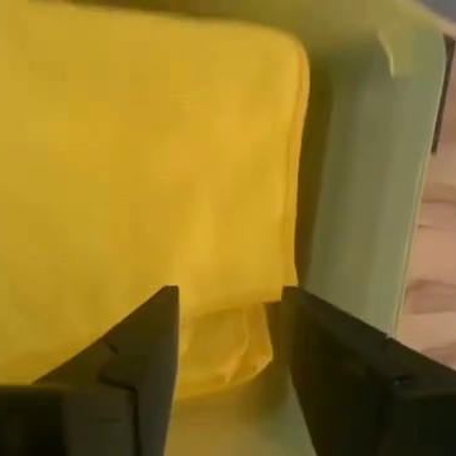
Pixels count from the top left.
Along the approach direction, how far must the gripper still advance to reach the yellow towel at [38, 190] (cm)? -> 4.3 cm.
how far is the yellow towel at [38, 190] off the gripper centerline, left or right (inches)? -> Left: 2.5 in.
